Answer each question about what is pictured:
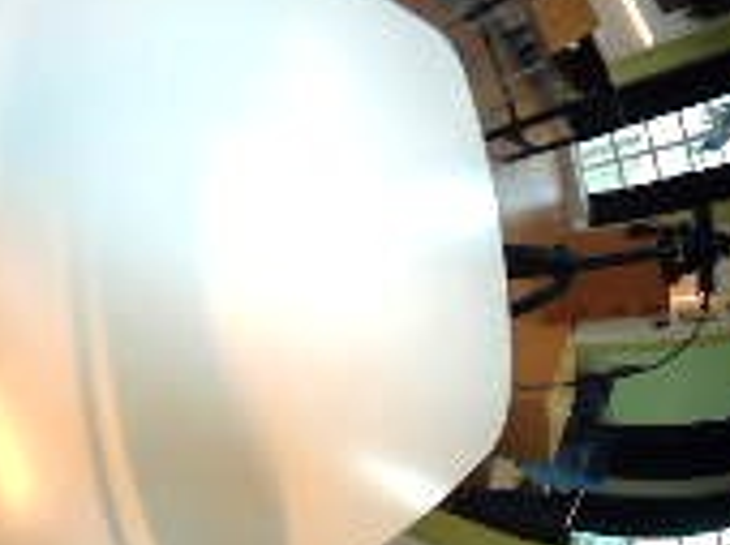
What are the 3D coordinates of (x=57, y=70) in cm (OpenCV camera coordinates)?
(-19.1, -13.9, 12.4)

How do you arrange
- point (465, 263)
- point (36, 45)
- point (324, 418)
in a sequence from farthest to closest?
point (465, 263) → point (324, 418) → point (36, 45)

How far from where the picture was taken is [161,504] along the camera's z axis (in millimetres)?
165

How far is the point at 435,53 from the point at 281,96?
336 mm

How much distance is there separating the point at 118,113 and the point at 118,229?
8.3cm

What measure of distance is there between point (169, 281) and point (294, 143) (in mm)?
156

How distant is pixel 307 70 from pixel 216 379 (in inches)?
11.24

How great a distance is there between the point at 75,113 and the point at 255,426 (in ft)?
0.856

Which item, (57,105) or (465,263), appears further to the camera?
(465,263)

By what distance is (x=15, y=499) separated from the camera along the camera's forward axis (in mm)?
92

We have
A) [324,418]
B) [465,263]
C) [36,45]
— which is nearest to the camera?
[36,45]

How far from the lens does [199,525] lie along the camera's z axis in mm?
184

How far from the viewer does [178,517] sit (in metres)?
0.173

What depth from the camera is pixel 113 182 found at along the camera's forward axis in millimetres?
157

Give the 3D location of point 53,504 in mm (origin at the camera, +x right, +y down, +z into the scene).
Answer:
(-179, 158, 111)

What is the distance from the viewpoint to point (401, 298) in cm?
34.5

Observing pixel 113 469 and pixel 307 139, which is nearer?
pixel 113 469

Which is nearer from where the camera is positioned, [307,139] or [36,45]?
[36,45]

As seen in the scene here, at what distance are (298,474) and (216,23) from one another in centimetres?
39.6

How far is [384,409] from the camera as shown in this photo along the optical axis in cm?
32.4

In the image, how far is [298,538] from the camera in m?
0.246

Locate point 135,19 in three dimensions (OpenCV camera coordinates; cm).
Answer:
(-15.8, -19.9, 16.0)

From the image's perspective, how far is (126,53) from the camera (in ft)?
0.518
